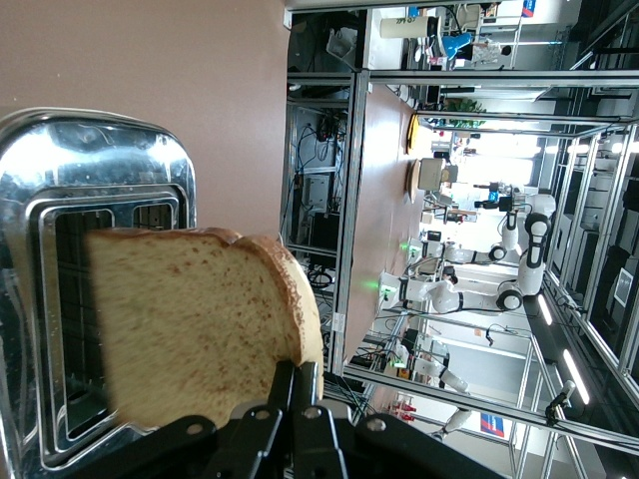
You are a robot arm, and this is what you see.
Where along the depth axis is the surface at x=398, y=136, counting from the camera? Measure in mm. No need to be exact.

1967 millimeters

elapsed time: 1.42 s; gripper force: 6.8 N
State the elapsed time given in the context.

1.42 s

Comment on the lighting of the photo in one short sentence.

The room is brightly lit, with glare in the background and reflections on the shiny metal.

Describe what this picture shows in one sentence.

A black gripper holds a slice of bread over a shiny metal toaster on a brown surface, with white robot arms and metal frames in the background of a view turned on its side.

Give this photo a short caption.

Robot gripper holding bread at a toaster

